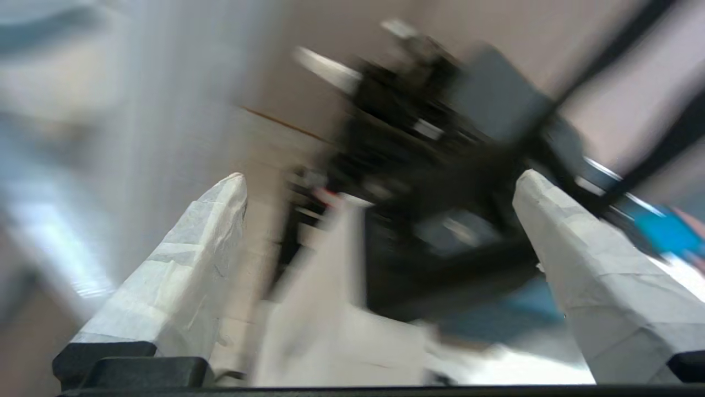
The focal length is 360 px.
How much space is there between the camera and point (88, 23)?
710 mm

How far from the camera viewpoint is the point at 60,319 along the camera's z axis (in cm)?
76.1

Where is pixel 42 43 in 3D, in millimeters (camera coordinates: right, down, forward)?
(-516, -266, 594)

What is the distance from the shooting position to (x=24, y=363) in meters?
0.69

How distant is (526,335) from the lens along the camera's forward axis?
1.57m

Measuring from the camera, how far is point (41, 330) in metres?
0.74

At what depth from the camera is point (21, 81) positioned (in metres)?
0.52

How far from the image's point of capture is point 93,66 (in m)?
0.64

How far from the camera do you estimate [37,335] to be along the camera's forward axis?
730 millimetres

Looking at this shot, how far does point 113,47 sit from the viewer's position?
703 mm
